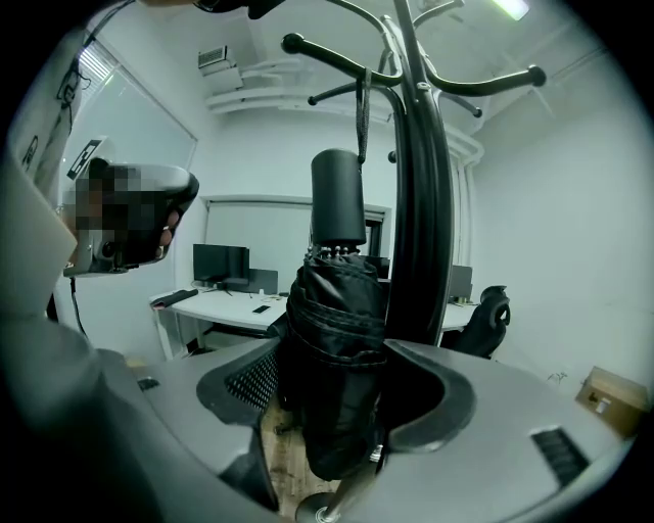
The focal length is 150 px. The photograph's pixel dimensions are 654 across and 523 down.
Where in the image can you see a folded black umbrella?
[337,358]

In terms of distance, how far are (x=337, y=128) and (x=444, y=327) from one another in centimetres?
240.5

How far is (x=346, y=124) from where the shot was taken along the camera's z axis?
1575 mm

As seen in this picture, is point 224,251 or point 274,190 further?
point 274,190

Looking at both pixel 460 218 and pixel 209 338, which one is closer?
pixel 209 338

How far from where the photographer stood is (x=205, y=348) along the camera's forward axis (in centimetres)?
144.7

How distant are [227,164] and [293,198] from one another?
98.0 centimetres

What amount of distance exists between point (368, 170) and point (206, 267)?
2073mm

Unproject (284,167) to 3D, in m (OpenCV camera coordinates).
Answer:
(-0.507, -1.074, 1.565)

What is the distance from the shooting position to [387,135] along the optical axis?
164.0cm

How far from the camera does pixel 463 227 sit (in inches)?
71.59

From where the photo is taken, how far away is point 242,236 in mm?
1668

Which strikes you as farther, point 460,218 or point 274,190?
point 460,218

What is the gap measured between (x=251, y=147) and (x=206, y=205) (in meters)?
0.919

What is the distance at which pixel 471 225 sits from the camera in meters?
1.785

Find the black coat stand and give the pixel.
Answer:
(419, 204)

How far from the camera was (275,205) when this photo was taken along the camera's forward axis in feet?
5.510

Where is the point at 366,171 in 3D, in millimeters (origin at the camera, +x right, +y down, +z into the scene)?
(438, -1067, 1652)

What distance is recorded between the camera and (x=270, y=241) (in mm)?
1707
